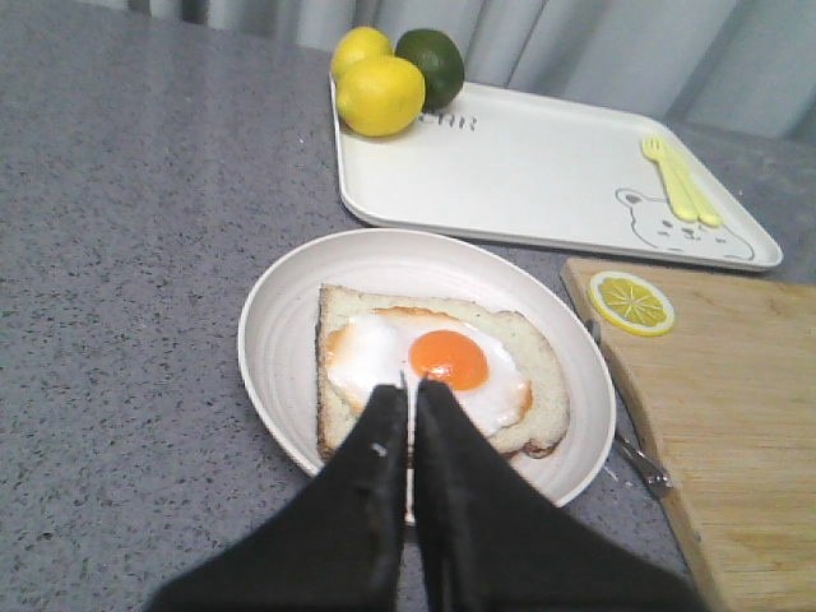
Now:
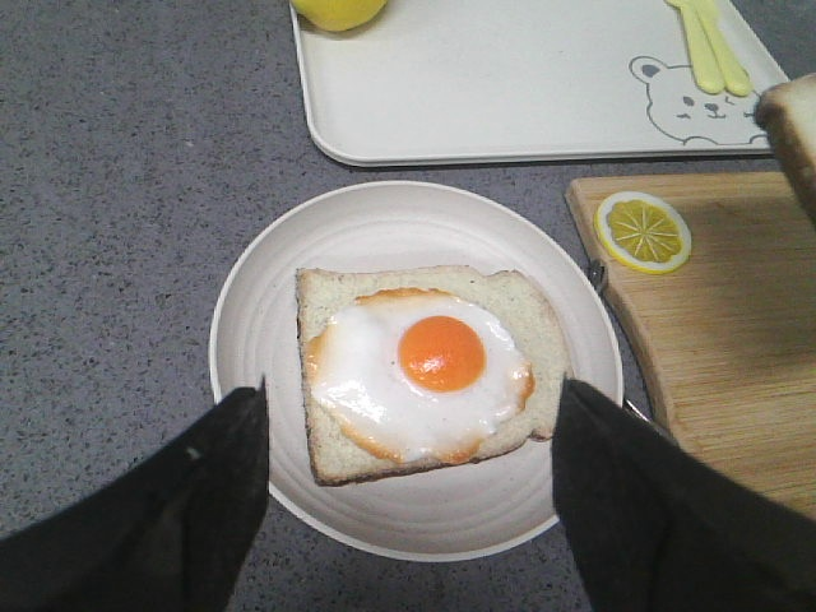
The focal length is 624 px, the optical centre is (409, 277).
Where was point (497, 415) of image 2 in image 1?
[498, 419]
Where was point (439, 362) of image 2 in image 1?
[446, 367]
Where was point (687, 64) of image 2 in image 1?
[665, 199]
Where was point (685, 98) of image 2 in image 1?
[664, 221]
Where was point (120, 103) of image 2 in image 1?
[180, 158]
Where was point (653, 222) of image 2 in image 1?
[640, 296]
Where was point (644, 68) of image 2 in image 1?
[628, 196]
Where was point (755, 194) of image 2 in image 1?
[729, 291]
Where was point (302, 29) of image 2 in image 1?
[342, 131]
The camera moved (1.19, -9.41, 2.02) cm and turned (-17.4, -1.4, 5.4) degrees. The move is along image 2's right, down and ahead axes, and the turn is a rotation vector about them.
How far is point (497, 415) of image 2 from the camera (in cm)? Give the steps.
In image 1: (498, 419)
Lens distortion: small
Without the rotation = (498, 419) rotated by (17.4, 1.4, -5.4) degrees = (516, 218)
Disparity in y = 218 - 415 = -197 px
Pixels from centre = 218 - 277 = -59 px
Depth = (focal length × move down - pixels from centre × move ahead) / disparity = (624 × (-9.41) - (-59) × 2.02) / (-197) = (-5871.84 - (-119.18)) / (-197) = -5752.66 / (-197) = 29.2 cm
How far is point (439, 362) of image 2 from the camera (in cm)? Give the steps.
In image 1: (446, 367)
Lens distortion: small
Without the rotation = (446, 367) rotated by (17.4, 1.4, -5.4) degrees = (461, 172)
Disparity in y = 172 - 362 = -190 px
Pixels from centre = 172 - 277 = -105 px
Depth = (focal length × move down - pixels from centre × move ahead) / disparity = (624 × (-9.41) - (-105) × 2.02) / (-190) = (-5871.84 - (-212.1)) / (-190) = -5659.74 / (-190) = 29.8 cm
